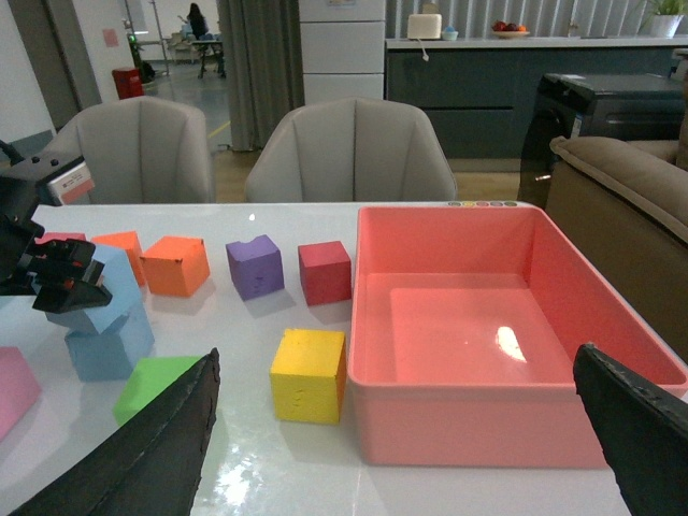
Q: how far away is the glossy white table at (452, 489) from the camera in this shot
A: Approximately 34.7 cm.
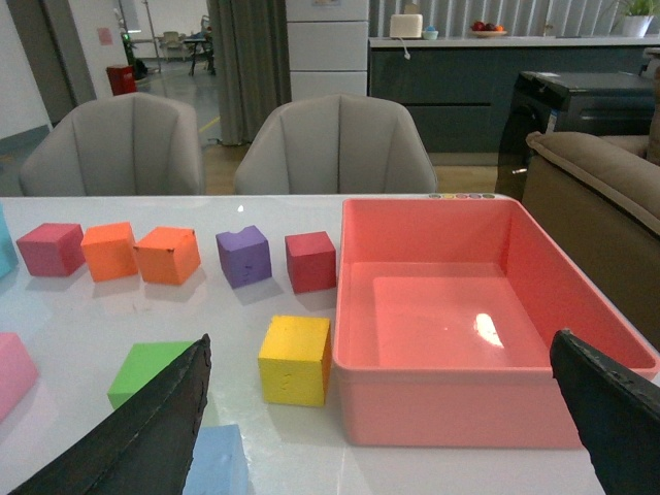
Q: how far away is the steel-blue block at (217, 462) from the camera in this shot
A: Approximately 28.6 cm.
